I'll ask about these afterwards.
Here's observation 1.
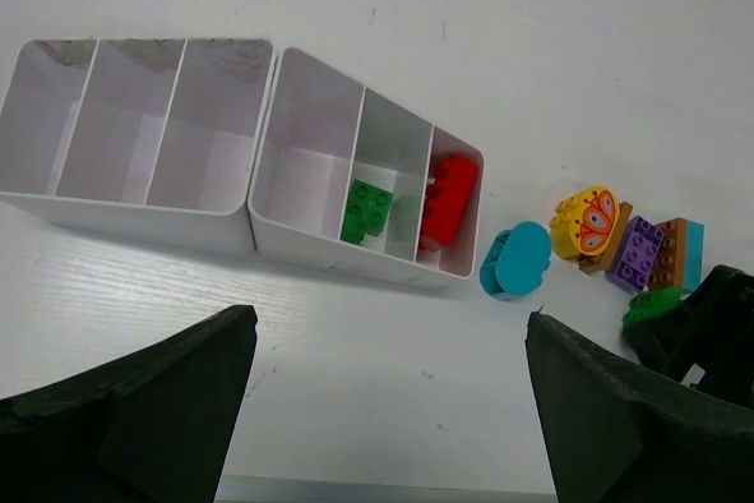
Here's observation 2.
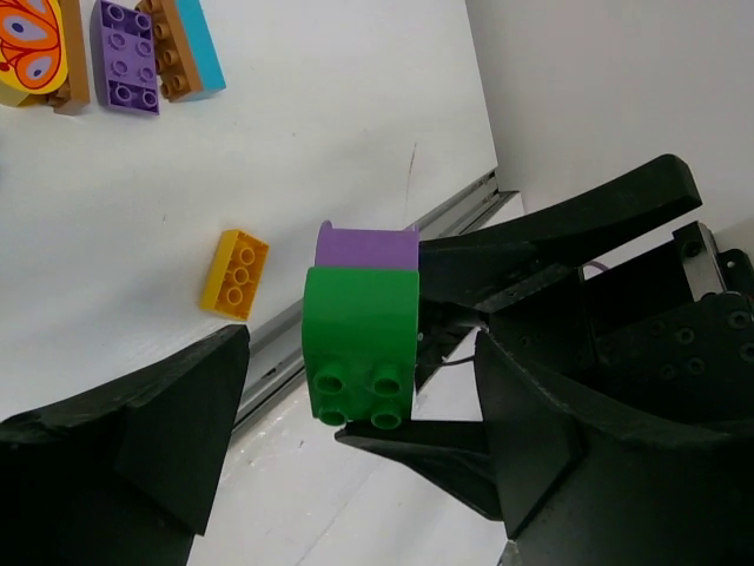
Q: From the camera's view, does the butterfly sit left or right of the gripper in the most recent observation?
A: Left
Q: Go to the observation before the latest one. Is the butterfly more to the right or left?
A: Right
